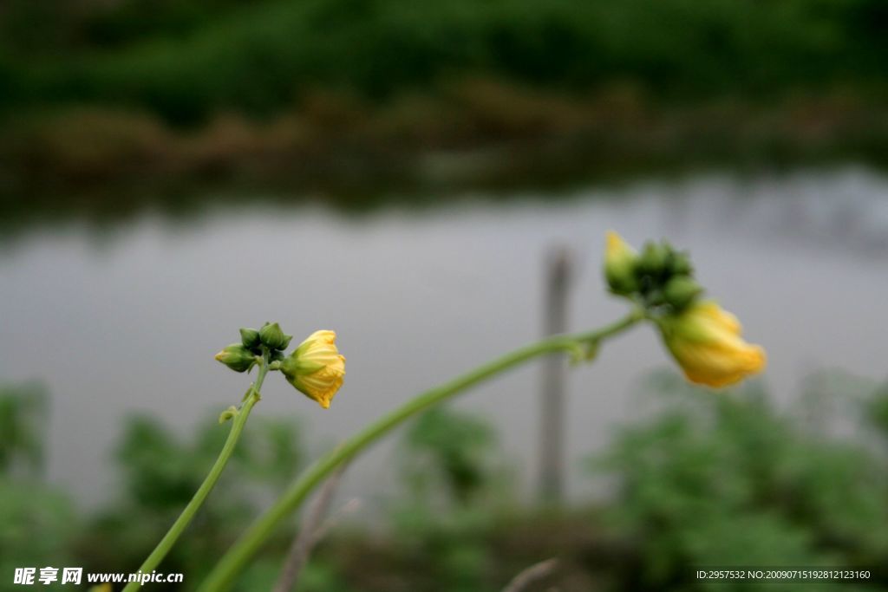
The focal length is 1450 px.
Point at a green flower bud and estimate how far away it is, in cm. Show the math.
Location: (620, 264)
Edge pixels: (613, 230), (625, 295)
Apparent size = √((625 − 613)² + (295 − 230)²) = 66 px
Physical size ≈ 2.3 cm
Depth = focal length × physical size / apparent size = 1450 × 2.3 / 66 = 50.5 cm
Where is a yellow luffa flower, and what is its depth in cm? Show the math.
Location: (710, 345)
Edge pixels: (663, 319), (756, 373)
Apparent size = √((756 − 663)² + (373 − 319)²) = 108 px
Physical size ≈ 3.7 cm
Depth = focal length × physical size / apparent size = 1450 × 3.7 / 108 = 49.7 cm
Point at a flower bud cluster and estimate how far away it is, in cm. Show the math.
Location: (681, 311)
Edge pixels: (608, 231), (745, 377)
Apparent size = √((745 − 608)² + (377 − 231)²) = 200 px
Physical size ≈ 7.0 cm
Depth = focal length × physical size / apparent size = 1450 × 7.0 / 200 = 50.8 cm
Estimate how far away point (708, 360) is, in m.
0.500
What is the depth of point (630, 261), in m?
0.524
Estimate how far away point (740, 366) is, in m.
0.503
